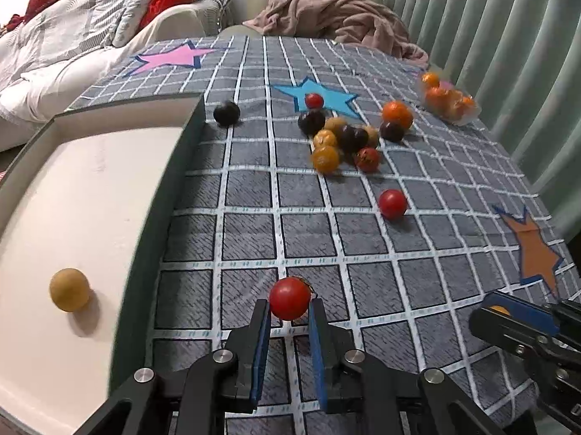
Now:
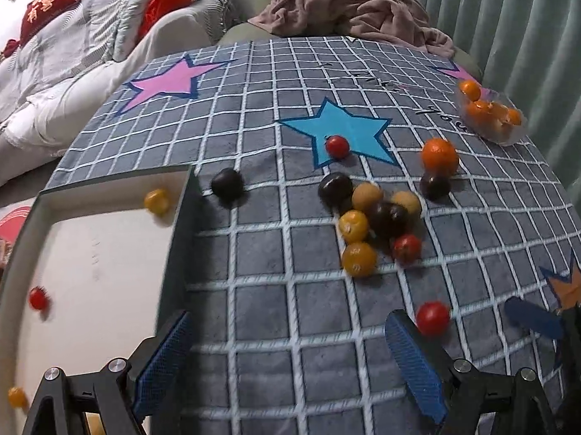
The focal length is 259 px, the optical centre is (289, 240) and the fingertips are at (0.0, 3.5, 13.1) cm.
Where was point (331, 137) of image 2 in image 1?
[310, 94]
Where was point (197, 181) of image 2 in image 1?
[203, 109]
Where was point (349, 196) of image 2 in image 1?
[322, 126]
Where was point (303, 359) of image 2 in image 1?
[283, 222]
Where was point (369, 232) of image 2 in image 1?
[336, 146]
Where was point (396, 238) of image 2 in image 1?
[358, 151]
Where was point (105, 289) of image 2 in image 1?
[107, 179]
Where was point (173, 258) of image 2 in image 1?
[179, 148]
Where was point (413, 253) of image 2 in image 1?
[372, 158]
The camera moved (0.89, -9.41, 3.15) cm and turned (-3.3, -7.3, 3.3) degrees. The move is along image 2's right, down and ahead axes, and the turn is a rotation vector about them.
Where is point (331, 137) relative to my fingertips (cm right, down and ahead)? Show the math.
In image 1: (310, 94)
Lens distortion: too large to triangulate
Estimated depth ~ 22.0 cm
Right of the camera ~ 3.8 cm
Down from the camera ~ -9.3 cm
Offset = (right, down, depth) - fingertips = (3.8, -9.3, 22.0) - (0.0, 3.5, 13.1) = (3.8, -12.8, 8.9) cm
Between the fingers? no
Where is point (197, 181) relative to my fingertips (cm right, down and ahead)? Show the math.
In image 1: (203, 109)
Lens distortion: too large to triangulate
Estimated depth ~ 19.2 cm
Right of the camera ~ -7.3 cm
Down from the camera ~ -4.7 cm
Offset = (right, down, depth) - fingertips = (-7.3, -4.7, 19.2) - (0.0, 3.5, 13.1) = (-7.3, -8.2, 6.1) cm
Between the fingers? no
